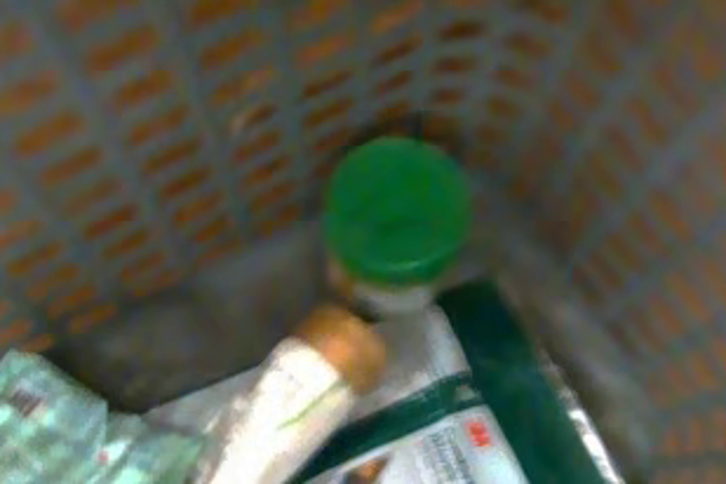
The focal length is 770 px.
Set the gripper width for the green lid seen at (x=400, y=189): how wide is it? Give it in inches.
The true width of the green lid seen at (x=400, y=189) is 2.7 in.
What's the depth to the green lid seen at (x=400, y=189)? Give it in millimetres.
The range from the camera to the green lid seen at (x=400, y=189) is 368 mm.
